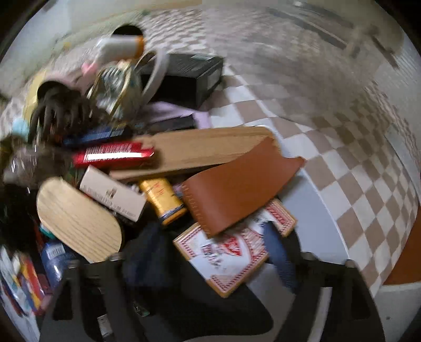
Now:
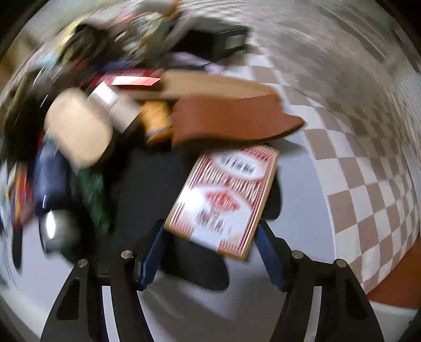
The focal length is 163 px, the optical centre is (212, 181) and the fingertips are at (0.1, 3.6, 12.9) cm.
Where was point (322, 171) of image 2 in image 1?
[327, 200]
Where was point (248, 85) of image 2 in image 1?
[242, 134]
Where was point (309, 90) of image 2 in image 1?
[294, 113]
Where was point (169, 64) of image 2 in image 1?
[151, 120]
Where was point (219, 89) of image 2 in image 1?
[216, 149]
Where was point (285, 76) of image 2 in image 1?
[269, 105]
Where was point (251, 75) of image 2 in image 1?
[238, 115]
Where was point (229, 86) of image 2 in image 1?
[224, 141]
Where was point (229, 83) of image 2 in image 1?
[223, 137]
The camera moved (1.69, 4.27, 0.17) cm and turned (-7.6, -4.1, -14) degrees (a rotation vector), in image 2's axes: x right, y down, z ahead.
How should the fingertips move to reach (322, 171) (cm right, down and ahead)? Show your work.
In image 1: (327, 200)
Lens distortion: too large to triangulate
Estimated depth: about 13.6 cm
Right of the camera: about 11.1 cm
Down from the camera: about -0.9 cm
From the fingertips = (right, down, depth) - fingertips = (11.1, -0.9, 13.6) - (0.1, 3.6, 12.9) = (11.0, -4.5, 0.7) cm
Between the fingers? no
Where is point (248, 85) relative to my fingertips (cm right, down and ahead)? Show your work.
In image 1: (242, 134)
Lens distortion: too large to triangulate
Estimated depth: about 14.4 cm
Right of the camera: about 3.7 cm
Down from the camera: about -9.8 cm
From the fingertips = (right, down, depth) - fingertips = (3.7, -9.8, 14.4) - (0.1, 3.6, 12.9) = (3.6, -13.4, 1.5) cm
Between the fingers? no
